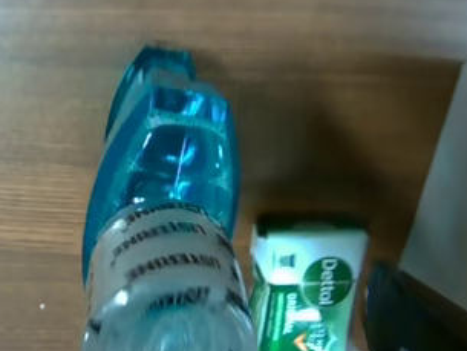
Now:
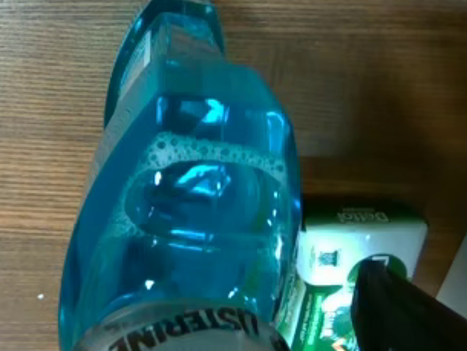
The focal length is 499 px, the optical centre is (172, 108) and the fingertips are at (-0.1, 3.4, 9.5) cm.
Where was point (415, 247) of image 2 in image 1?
[359, 251]
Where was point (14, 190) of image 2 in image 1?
[25, 208]
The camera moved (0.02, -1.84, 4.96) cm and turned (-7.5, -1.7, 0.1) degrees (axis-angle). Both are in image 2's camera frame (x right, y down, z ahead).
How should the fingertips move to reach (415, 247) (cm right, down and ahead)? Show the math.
Match in image 1: (359, 251)
Lens distortion: small
With the camera's turn undone = (359, 251) rotated by (7.5, 1.7, -0.1) degrees = (371, 183)
Disparity in y = 183 − 247 = -64 px
Pixels from centre = 183 − 108 = 75 px
Depth = (focal length × move down − pixels from centre × move ahead) / disparity = (499 × (-1.84) − 75 × 4.96) / (-64) = (-918.16 − 372) / (-64) = -1290.16 / (-64) = 20.2 cm
Right of the camera = (x − centre x) × depth / focal length = (415 − 172) × 20.2 / 499 = 9.8 cm
Down from the camera = (y − centre y) × depth / focal length = (247 − 108) × 20.2 / 499 = 5.6 cm
From the fingertips = (right, down, depth) − fingertips = (9.8, 5.6, 20.2) − (-0.1, 3.4, 9.5) = (9.9, 2.2, 10.7) cm
If I closed now, would that point be between the fingertips? no
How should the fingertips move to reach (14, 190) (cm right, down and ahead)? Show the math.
Match in image 1: (25, 208)
Lens distortion: small
With the camera's turn undone = (25, 208) rotated by (7.5, 1.7, -0.1) degrees = (43, 141)
Disparity in y = 141 − 190 = -49 px
Pixels from centre = 141 − 108 = 33 px
Depth = (focal length × move down − pixels from centre × move ahead) / disparity = (499 × (-1.84) − 33 × 4.96) / (-49) = (-918.16 − 163.68) / (-49) = -1081.84 / (-49) = 22.1 cm
Right of the camera = (x − centre x) × depth / focal length = (14 − 172) × 22.1 / 499 = -7.0 cm
Down from the camera = (y − centre y) × depth / focal length = (190 − 108) × 22.1 / 499 = 3.6 cm
From the fingertips = (right, down, depth) − fingertips = (-7.0, 3.6, 22.1) − (-0.1, 3.4, 9.5) = (-6.9, 0.2, 12.6) cm
If I closed now, would that point be between the fingertips? no
